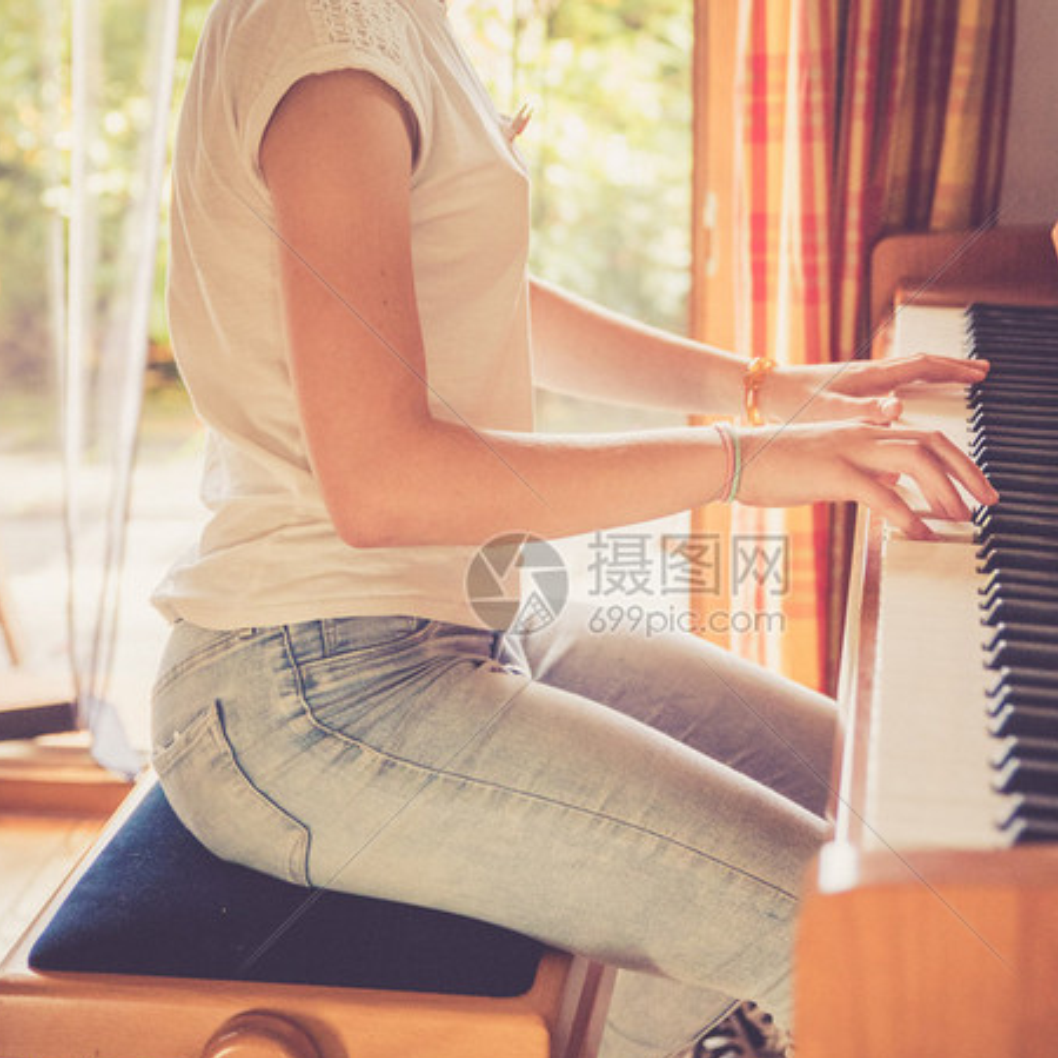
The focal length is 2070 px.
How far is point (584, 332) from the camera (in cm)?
170.0
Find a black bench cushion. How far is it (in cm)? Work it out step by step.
Location: (262, 925)
Edges: (69, 896), (534, 967)
Apparent span = sqrt((534 - 69)^2 + (967 - 896)^2) = 470 px
Physical span ≈ 28.9 cm
Distance from the camera = focal length * physical span / apparent span = 2070 * 28.9 / 470 = 127.3 cm
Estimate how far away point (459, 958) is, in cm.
125.7
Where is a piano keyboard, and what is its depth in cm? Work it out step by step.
Location: (1033, 626)
Edges: (1000, 306), (1052, 838)
Apparent span = sqrt((1052 - 1000)^2 + (838 - 306)^2) = 535 px
Physical span ≈ 30.4 cm
Distance from the camera = focal length * physical span / apparent span = 2070 * 30.4 / 535 = 117.6 cm
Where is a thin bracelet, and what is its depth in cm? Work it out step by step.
Location: (730, 461)
Edges: (725, 422), (732, 501)
Apparent span = sqrt((732 - 725)^2 + (501 - 422)^2) = 79 px
Physical span ≈ 5.1 cm
Distance from the camera = focal length * physical span / apparent span = 2070 * 5.1 / 79 = 133.6 cm
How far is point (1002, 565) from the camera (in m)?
1.282
